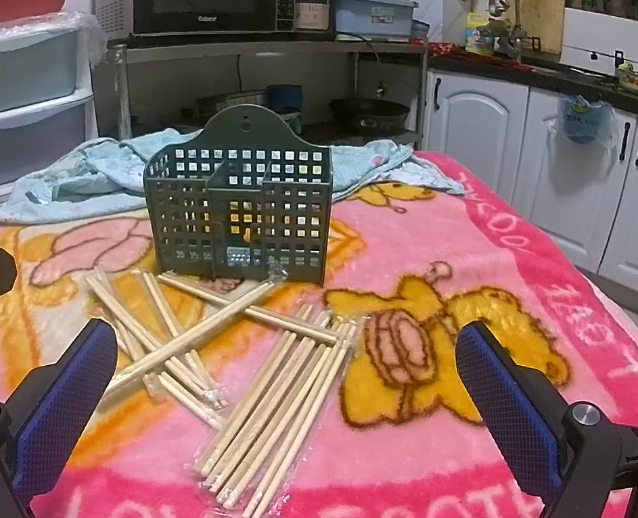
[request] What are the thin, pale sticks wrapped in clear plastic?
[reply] Wrapped chopsticks
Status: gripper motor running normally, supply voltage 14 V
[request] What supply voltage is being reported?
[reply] 14 V
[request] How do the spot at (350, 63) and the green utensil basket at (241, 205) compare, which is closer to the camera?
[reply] the green utensil basket at (241, 205)
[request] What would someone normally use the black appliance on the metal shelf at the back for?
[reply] It looks like a microwave, which is normally used for heating up food.
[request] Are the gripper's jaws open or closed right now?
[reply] Wide open
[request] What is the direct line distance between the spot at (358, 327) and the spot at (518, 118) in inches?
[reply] 50.1 inches
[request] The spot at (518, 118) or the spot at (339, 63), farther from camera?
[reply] the spot at (339, 63)
